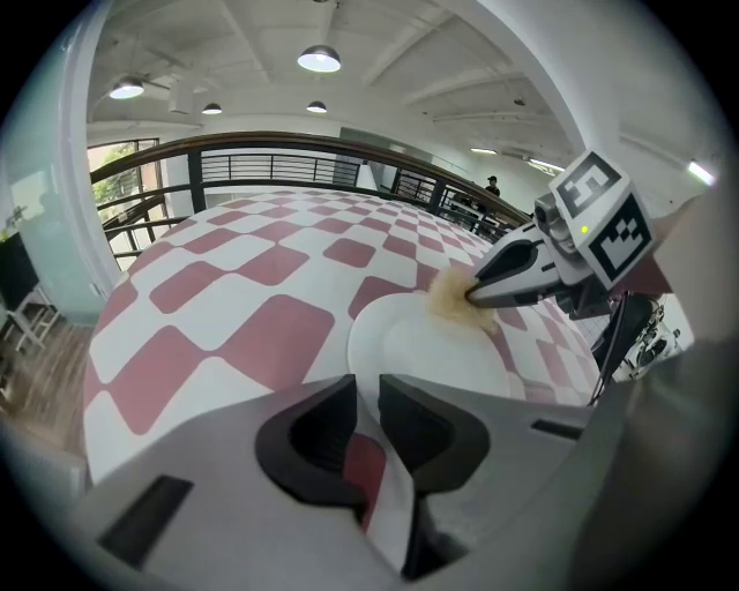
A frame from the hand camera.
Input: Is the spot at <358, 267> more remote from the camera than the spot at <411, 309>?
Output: yes
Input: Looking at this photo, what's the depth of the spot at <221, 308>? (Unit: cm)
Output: 13.5
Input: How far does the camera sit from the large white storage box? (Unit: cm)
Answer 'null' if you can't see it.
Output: null
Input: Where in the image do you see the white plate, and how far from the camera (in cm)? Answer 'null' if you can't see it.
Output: <462, 359>, 14.7 cm
